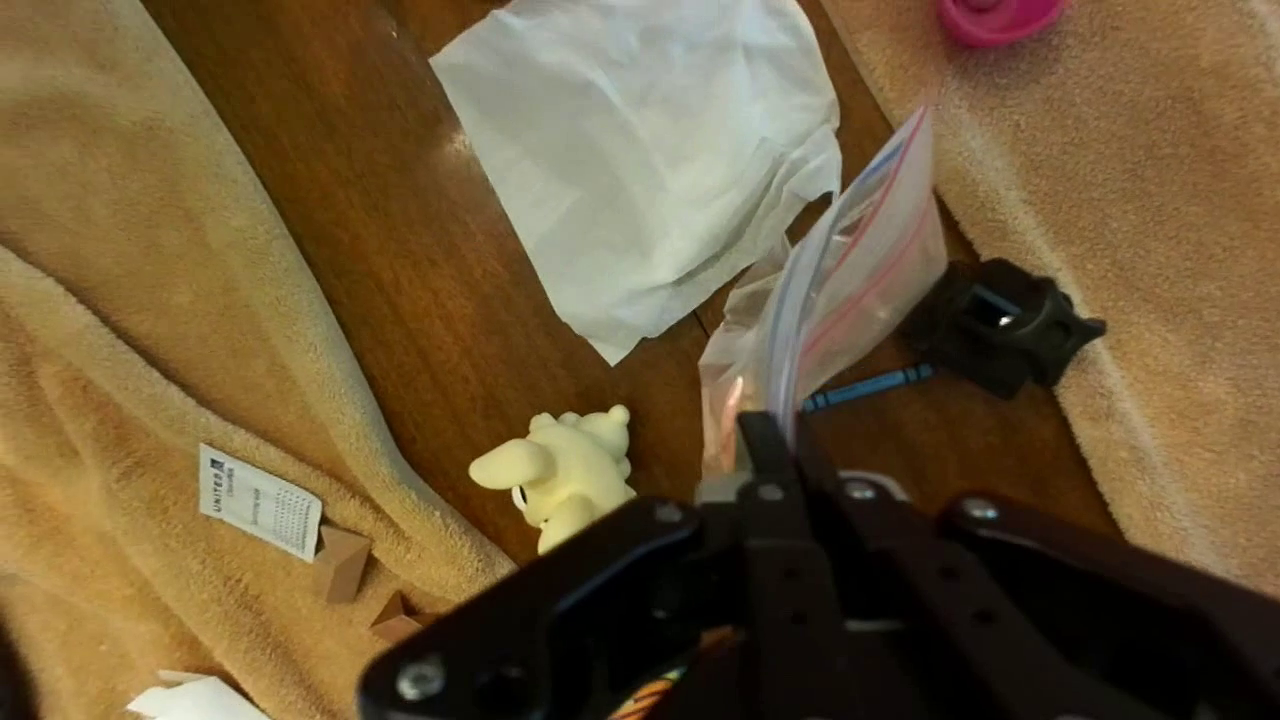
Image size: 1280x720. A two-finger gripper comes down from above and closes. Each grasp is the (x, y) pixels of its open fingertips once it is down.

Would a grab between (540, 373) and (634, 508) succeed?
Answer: No

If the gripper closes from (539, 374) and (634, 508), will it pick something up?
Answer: No

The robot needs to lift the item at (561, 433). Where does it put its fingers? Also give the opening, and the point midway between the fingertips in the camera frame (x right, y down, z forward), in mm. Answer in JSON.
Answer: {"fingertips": [[476, 450], [593, 524]], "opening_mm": 65, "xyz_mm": [-51, 56, 340]}

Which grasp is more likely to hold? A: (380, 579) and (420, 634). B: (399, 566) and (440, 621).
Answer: A

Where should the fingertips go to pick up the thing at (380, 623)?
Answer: [[378, 584], [417, 634]]

